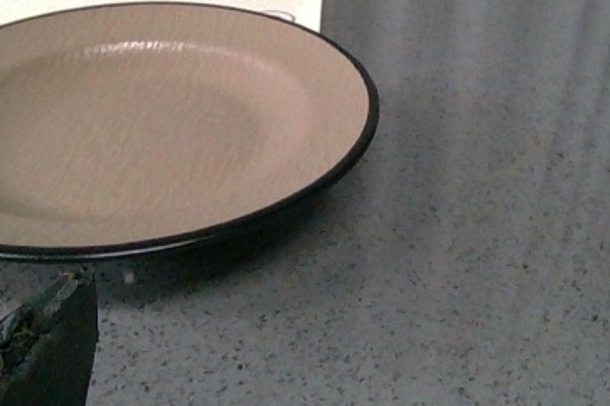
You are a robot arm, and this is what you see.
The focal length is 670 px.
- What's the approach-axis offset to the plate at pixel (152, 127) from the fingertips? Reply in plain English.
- The axial distance from the jaws to the plate at pixel (152, 127) is 21.8 centimeters.
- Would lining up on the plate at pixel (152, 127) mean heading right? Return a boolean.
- False
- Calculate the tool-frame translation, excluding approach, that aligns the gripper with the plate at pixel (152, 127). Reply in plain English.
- Aligning the claw with the plate at pixel (152, 127) in the end effector's frame takes 8.3 centimeters to the left and 9.4 centimeters down.
